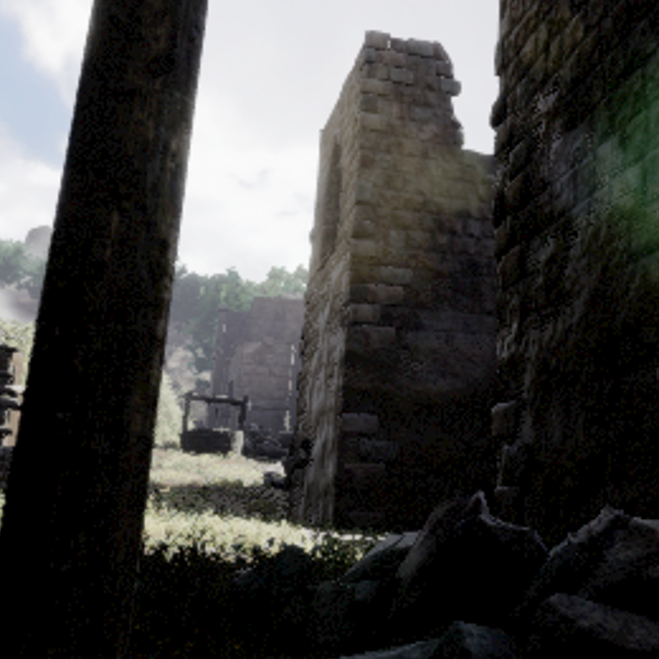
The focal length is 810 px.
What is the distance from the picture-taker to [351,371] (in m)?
16.3

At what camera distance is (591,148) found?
7.12 meters

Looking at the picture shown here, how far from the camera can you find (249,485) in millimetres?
25265

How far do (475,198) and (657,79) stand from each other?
11.5 m

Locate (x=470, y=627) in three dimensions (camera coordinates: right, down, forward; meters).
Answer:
(0.54, 1.07, 3.16)

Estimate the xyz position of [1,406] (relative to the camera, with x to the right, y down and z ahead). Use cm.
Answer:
(-586, 124, 1746)

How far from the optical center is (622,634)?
8.55 ft

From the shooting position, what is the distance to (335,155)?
2052 cm

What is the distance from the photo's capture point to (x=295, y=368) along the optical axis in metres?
56.9

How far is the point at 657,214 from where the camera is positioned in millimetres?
5869

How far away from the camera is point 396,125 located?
17.3m

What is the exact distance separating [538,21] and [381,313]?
8.60m

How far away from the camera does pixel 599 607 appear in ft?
8.84

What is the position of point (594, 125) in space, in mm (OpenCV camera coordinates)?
(2450, -1875, 7091)

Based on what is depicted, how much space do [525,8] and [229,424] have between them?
41628 millimetres

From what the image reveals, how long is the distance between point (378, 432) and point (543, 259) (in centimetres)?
854

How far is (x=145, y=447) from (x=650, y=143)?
4.63m
